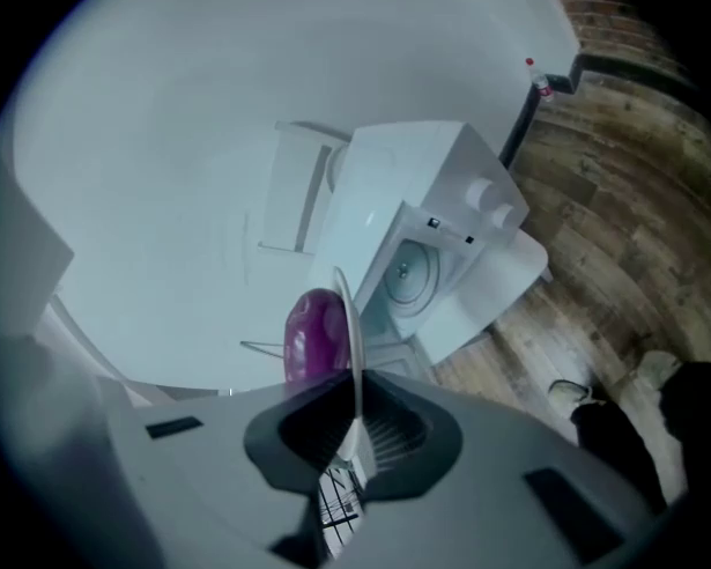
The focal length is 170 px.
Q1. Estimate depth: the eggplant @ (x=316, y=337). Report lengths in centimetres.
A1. 11.0 centimetres

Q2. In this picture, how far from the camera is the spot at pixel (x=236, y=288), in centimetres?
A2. 54.7 centimetres

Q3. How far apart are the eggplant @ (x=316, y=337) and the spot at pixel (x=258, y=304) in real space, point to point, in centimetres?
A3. 62.3 centimetres

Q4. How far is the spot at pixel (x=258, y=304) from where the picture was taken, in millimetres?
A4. 625 millimetres

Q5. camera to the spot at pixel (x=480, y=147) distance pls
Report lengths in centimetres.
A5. 11.8 centimetres

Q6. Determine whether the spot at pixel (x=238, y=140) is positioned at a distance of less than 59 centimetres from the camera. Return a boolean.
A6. True

